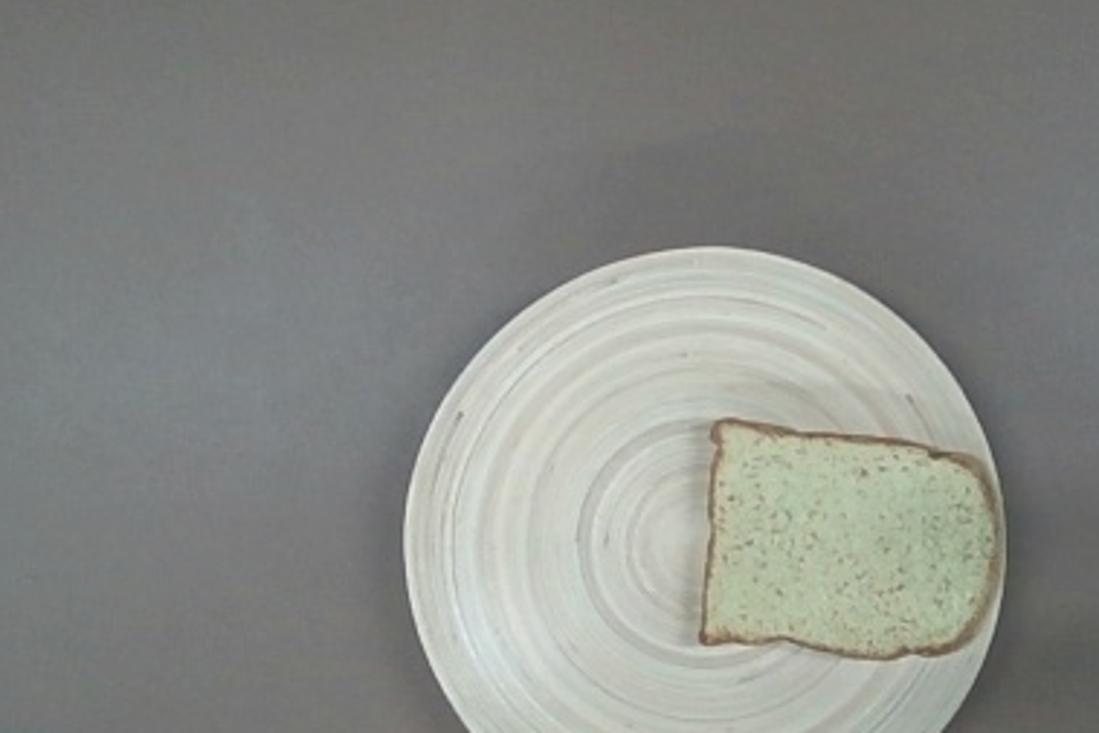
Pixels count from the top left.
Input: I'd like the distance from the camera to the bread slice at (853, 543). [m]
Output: 0.566
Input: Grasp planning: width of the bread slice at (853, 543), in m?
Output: 0.146
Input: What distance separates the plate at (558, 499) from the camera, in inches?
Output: 23.5
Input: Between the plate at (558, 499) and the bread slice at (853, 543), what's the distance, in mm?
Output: 156
